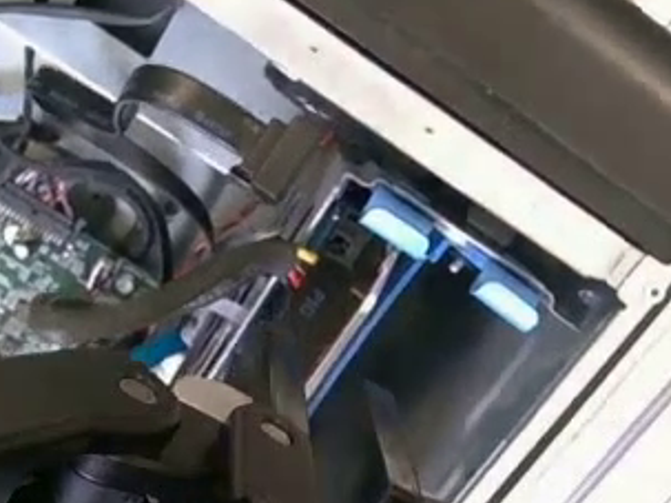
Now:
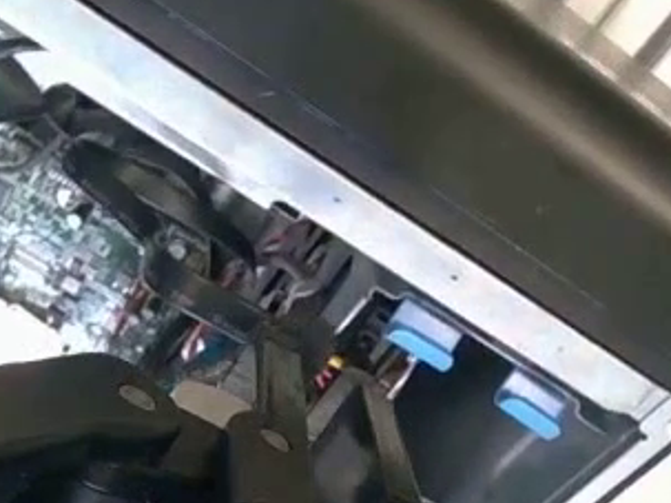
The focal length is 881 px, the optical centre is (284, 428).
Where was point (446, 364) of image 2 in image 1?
[423, 252]
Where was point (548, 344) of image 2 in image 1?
[521, 201]
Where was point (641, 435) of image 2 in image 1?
[619, 304]
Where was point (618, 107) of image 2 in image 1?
out of view
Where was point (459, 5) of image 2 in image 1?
out of view
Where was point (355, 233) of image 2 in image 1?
[331, 86]
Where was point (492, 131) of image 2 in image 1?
out of view
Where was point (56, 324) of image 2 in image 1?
out of view
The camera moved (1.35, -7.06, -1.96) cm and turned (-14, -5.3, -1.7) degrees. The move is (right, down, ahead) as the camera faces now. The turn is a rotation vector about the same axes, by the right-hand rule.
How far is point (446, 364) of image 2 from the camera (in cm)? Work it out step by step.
Same point in image 1: (423, 252)
Lens distortion: small
Corrected for the turn = (423, 252) rotated by (14, 5.3, 1.7) degrees = (533, 11)
Parallax in y = 11 - 364 = -353 px
Pixels from centre = 11 - 428 = -417 px
Depth = (focal length * move down - pixels from centre * move ahead) / parallax = (881 * (-7.06) - (-417) * (-1.96)) / (-353) = (-6219.86 - 817.32) / (-353) = -7037.18 / (-353) = 19.9 cm
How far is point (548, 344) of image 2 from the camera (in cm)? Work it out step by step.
Same point in image 1: (521, 201)
Lens distortion: small
Corrected for the turn = (521, 201) rotated by (14, 5.3, 1.7) degrees = (652, -52)
Parallax in y = -52 - 344 = -396 px
Pixels from centre = -52 - 428 = -480 px
Depth = (focal length * move down - pixels from centre * move ahead) / parallax = (881 * (-7.06) - (-480) * (-1.96)) / (-396) = (-6219.86 - 940.8) / (-396) = -7160.66 / (-396) = 18.1 cm
